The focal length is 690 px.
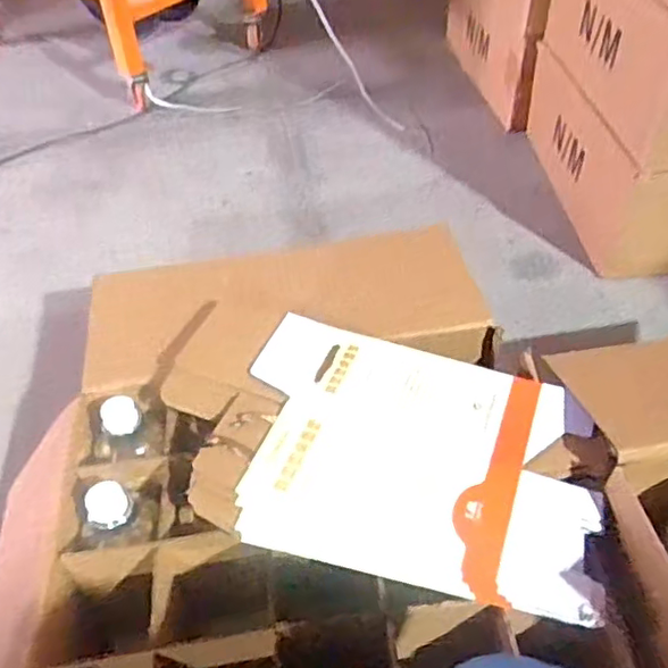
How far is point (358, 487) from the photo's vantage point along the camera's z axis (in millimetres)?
795

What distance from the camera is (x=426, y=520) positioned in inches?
30.17

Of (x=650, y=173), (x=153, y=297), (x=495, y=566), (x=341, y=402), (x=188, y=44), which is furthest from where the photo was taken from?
(x=188, y=44)

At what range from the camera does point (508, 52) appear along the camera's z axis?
1.77m

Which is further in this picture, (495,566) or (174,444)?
(174,444)

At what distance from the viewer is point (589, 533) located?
0.76 m

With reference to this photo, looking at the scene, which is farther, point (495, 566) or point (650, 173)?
point (650, 173)

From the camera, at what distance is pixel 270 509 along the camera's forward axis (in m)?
0.78

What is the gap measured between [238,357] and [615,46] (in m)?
0.98

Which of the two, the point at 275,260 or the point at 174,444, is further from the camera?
the point at 275,260

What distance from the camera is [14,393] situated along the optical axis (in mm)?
1280

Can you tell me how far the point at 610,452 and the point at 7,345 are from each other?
1121 millimetres

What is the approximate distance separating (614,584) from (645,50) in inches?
37.07

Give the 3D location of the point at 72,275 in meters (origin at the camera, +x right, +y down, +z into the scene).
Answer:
(-0.558, -0.125, 1.479)

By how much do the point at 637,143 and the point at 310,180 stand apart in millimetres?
767

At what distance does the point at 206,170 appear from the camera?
1779 mm

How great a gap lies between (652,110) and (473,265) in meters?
0.49

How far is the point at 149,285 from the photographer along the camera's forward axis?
42.06 inches

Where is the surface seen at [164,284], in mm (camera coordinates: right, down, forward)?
(-261, -76, 1069)

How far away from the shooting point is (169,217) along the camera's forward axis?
1641 mm

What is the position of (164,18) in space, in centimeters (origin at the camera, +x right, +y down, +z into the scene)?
(-53.7, -99.7, 219.6)

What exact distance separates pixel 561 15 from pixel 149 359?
3.930ft

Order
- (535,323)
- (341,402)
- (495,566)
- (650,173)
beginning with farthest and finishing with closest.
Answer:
1. (535,323)
2. (650,173)
3. (341,402)
4. (495,566)
